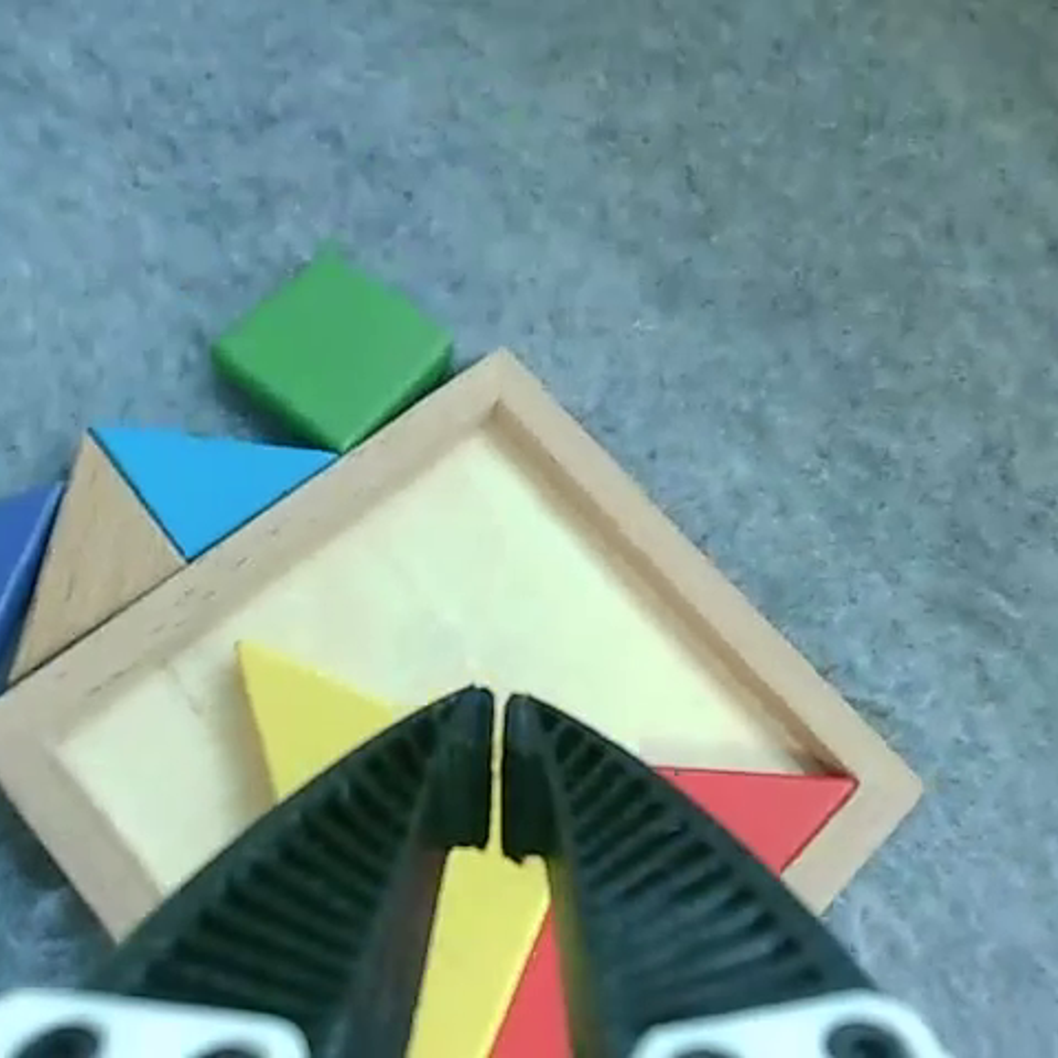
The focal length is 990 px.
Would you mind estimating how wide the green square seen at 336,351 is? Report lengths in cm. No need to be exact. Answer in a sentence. The physical width of the green square seen at 336,351 comes out to 3 centimeters.
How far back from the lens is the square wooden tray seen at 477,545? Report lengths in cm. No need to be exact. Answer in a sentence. In this image, the depth of the square wooden tray seen at 477,545 is roughly 19 centimeters.
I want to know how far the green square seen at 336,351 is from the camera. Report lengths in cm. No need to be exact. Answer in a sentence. In camera coordinates, the green square seen at 336,351 has a depth of 20 centimeters.
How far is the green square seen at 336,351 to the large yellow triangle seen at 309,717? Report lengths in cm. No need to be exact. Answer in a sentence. The distance separating the green square seen at 336,351 and the large yellow triangle seen at 309,717 is roughly 7 centimeters.
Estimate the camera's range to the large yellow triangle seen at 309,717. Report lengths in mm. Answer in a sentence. From the lens, the large yellow triangle seen at 309,717 is about 170 millimeters away.
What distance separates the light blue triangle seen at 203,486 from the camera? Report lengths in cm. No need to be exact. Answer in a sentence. From where the picture was taken, the light blue triangle seen at 203,486 is about 18 centimeters away.
